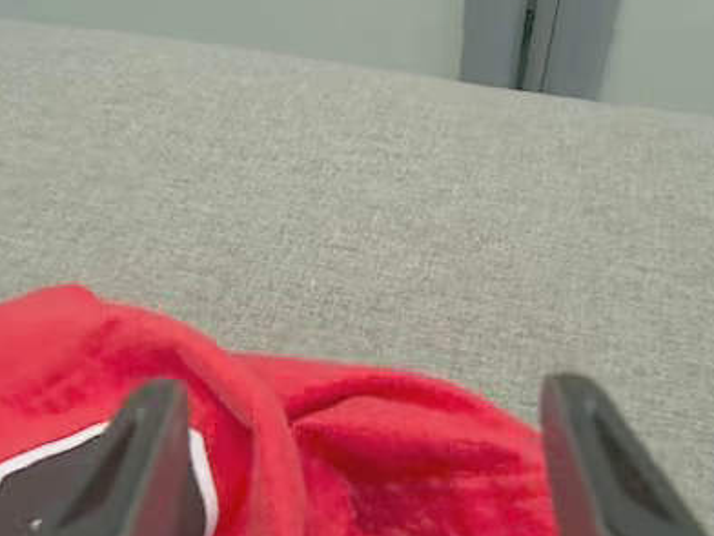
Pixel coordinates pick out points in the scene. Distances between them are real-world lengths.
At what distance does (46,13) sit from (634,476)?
2.627ft

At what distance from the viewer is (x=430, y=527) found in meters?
0.180

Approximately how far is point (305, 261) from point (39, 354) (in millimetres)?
97

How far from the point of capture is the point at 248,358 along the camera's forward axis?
0.190 meters

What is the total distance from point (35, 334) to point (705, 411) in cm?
16.7

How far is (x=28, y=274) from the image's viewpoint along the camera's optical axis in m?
0.264

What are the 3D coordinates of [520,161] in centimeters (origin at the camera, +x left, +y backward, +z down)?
(-5.6, -31.2, -3.6)

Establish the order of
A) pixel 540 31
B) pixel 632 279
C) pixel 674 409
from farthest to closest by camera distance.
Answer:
pixel 540 31 > pixel 632 279 > pixel 674 409

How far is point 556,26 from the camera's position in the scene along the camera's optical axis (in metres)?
0.684

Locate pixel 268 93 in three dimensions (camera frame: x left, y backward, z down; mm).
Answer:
(33, -340, -65)

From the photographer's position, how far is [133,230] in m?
0.278

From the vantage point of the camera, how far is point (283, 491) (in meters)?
0.155

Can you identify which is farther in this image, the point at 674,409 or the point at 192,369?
the point at 674,409

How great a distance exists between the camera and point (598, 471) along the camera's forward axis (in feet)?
0.296

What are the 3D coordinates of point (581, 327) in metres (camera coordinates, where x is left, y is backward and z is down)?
(-0.063, -0.254, 0.017)

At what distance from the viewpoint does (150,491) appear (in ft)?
0.293

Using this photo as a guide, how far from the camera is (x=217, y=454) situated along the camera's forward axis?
173mm

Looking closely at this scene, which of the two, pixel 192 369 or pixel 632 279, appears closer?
pixel 192 369

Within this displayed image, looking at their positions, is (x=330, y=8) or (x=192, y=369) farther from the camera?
(x=330, y=8)

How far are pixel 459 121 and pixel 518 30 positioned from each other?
0.391 metres

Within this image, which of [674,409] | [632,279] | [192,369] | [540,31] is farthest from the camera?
[540,31]

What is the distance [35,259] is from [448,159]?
0.139m
